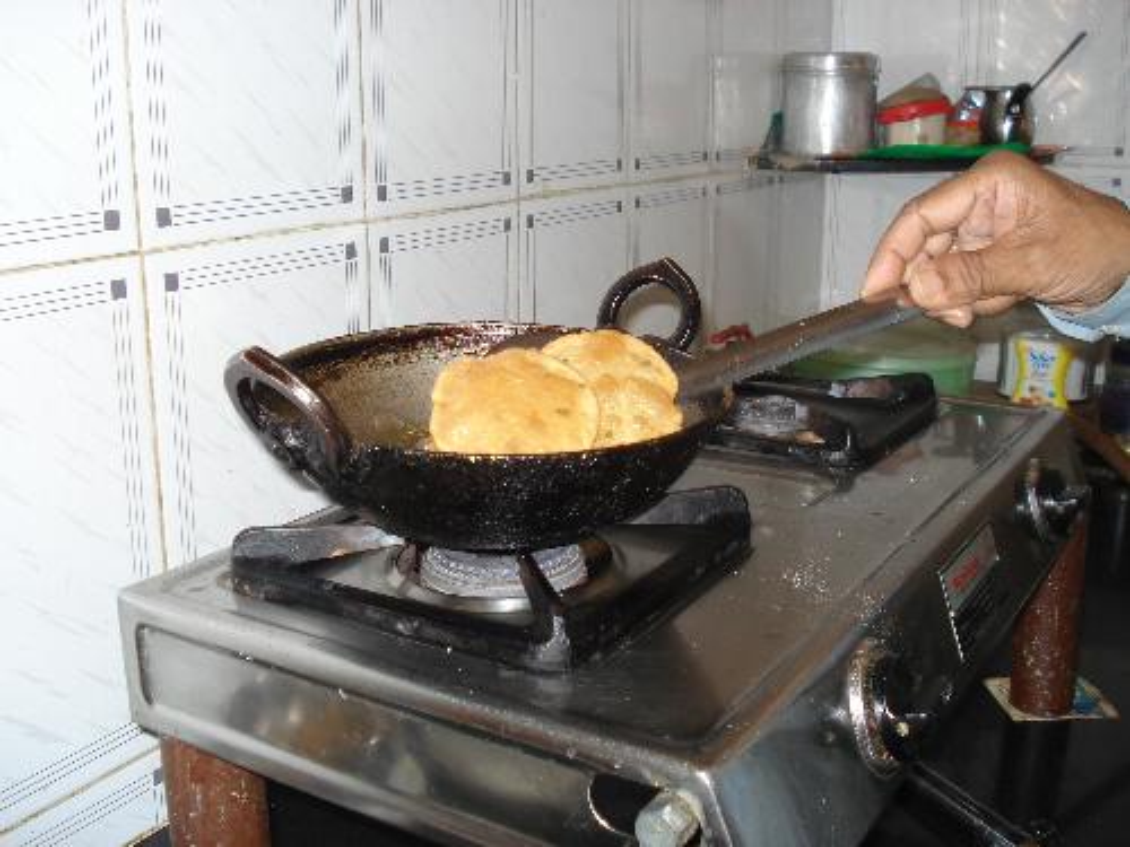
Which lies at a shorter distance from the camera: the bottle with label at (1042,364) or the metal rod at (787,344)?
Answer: The metal rod, it seems.
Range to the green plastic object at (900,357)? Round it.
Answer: Approximately 199 cm.
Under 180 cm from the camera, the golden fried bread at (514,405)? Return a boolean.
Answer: true
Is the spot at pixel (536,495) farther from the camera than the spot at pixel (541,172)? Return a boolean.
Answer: false
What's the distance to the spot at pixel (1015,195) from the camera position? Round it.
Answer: Around 145 cm.
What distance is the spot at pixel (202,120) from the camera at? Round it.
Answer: Around 132 cm.
